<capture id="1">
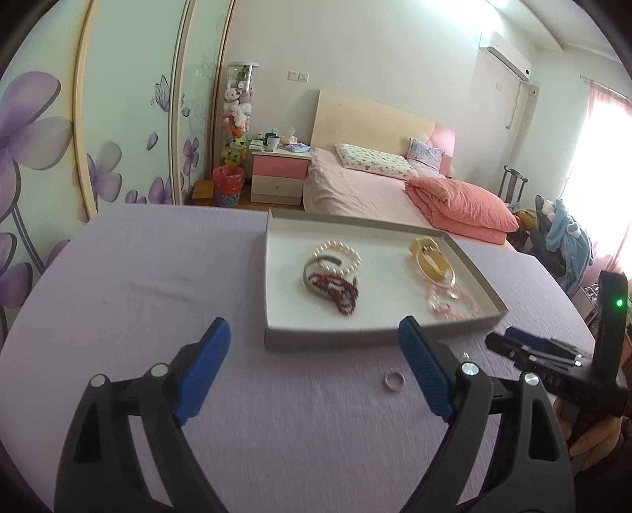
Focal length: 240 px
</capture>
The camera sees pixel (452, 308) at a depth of 12 inches.
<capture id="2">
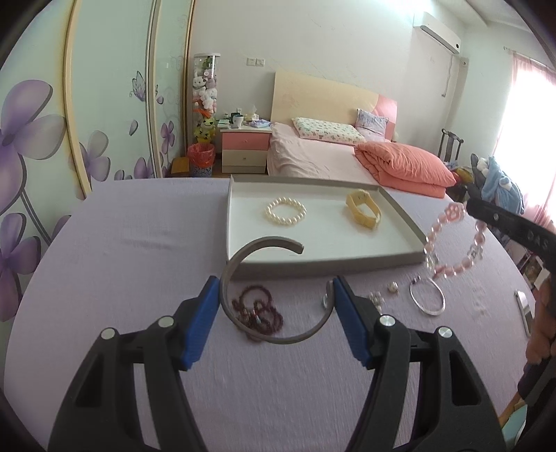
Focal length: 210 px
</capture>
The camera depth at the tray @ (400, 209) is 15 inches.
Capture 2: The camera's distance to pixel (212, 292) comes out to 4 inches.
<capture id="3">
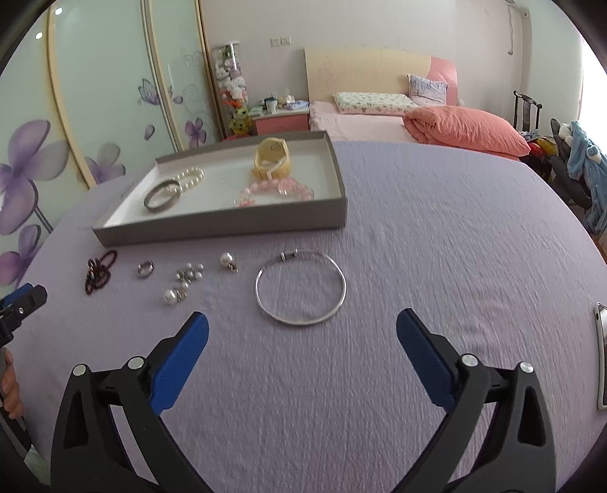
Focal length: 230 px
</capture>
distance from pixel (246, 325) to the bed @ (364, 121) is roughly 62 inches
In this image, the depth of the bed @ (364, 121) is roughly 54 inches.
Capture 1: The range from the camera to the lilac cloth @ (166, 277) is 10 inches.
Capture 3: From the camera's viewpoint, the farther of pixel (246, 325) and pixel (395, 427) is pixel (246, 325).
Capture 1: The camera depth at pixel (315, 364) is 8 inches.
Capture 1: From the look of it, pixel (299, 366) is 8 inches from the camera.
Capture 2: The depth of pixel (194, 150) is 69 inches.
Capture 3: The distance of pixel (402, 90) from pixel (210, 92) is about 70 inches.
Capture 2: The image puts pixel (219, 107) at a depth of 74 inches.
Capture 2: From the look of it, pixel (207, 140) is 74 inches from the camera.
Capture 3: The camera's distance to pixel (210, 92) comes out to 67 inches.
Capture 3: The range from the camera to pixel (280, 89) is 71 inches.
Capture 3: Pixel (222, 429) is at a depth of 4 inches.
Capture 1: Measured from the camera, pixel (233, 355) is 8 inches away.
